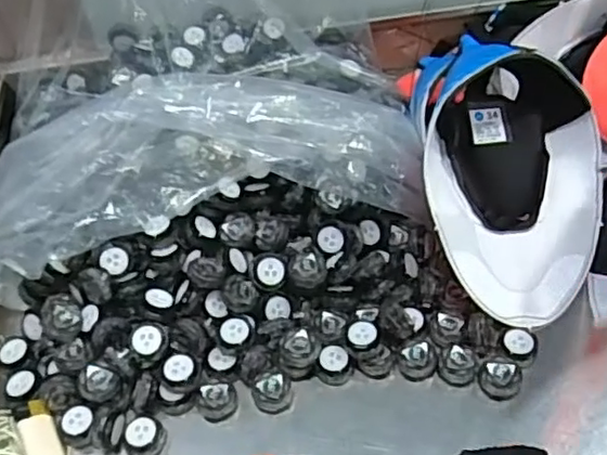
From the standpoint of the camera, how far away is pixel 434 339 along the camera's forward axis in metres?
0.475

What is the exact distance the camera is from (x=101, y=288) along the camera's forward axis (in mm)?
470

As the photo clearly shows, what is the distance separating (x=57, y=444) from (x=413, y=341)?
0.827 feet

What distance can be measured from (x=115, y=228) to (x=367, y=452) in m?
0.240

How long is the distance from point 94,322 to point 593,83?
44.3 cm

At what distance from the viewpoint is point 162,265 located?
494mm

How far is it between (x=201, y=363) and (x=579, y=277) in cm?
28.6

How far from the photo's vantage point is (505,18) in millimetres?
630

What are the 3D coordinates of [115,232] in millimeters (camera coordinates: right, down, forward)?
(-139, 4, 492)

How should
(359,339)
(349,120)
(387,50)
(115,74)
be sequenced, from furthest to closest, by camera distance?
(387,50) → (115,74) → (349,120) → (359,339)

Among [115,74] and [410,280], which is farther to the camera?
[115,74]

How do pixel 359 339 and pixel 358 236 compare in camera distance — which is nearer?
pixel 359 339

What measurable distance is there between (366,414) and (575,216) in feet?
0.724

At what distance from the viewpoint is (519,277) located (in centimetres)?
48.9

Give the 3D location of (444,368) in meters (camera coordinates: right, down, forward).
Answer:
(0.098, 0.098, 0.459)

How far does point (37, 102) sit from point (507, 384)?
0.450 m

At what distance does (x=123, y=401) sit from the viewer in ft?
1.477

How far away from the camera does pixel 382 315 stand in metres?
0.468

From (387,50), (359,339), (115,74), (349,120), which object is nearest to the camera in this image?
(359,339)

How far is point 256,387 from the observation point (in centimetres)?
45.3

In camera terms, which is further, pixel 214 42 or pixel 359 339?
pixel 214 42

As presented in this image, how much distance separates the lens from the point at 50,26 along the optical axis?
584 millimetres

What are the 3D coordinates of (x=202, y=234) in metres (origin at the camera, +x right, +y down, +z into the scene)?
(-0.079, 0.005, 0.516)
